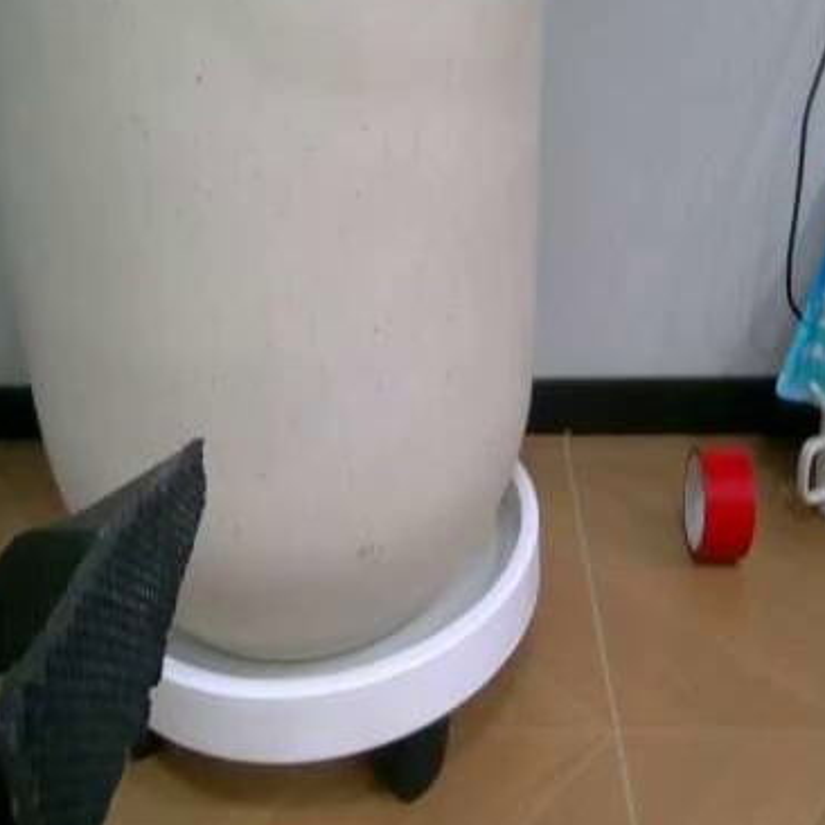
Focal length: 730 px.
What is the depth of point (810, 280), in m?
0.92
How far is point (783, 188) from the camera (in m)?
0.88
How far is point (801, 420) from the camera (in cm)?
97.6
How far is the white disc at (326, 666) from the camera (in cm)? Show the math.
True size ≈ 29.0 cm
Opposite edges: (174, 741), (536, 564)
Apparent size = √((536 - 174)² + (741 - 564)²) = 403 px
Distance = focal length × true size / apparent size = 730 × 29.0 / 403 = 52.5 cm
